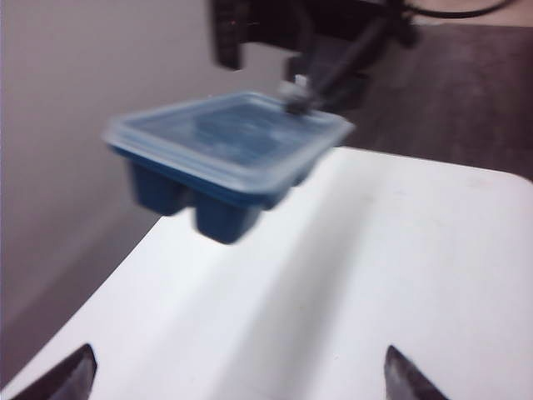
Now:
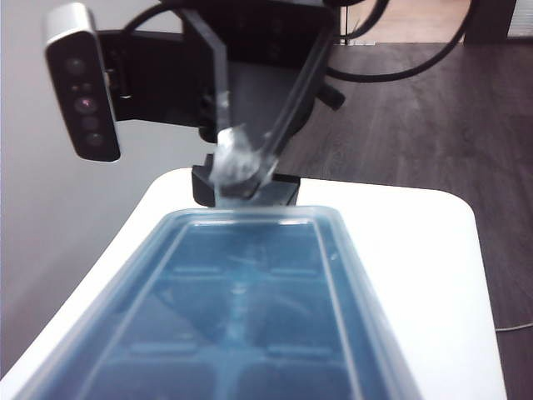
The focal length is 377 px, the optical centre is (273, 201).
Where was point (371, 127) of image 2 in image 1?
[427, 111]
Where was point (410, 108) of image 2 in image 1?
[472, 94]
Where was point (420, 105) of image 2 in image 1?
[483, 91]
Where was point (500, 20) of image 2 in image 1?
out of view
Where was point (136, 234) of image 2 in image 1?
hidden
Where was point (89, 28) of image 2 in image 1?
moved
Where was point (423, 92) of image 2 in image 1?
[488, 79]
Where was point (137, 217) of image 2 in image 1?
hidden
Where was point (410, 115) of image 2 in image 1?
[472, 102]
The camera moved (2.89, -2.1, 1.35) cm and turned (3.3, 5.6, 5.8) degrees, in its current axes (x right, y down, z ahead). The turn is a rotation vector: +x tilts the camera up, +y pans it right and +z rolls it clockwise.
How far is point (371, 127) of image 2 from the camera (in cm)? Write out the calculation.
In image 1: (427, 111)
Lens distortion: small
Corrected for the turn = (427, 111) rotated by (-3.3, -5.6, -5.8) degrees = (376, 124)
Shift in x = 376 − 371 = 5 px, too small to triangulate
Depth by eye ≈ 216.2 cm
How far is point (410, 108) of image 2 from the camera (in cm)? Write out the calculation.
In image 1: (472, 94)
Lens distortion: small
Corrected for the turn = (472, 94) rotated by (-3.3, -5.6, -5.8) degrees = (415, 105)
Shift in x = 415 − 410 = 5 px, too small to triangulate
Depth by eye ≈ 230.3 cm
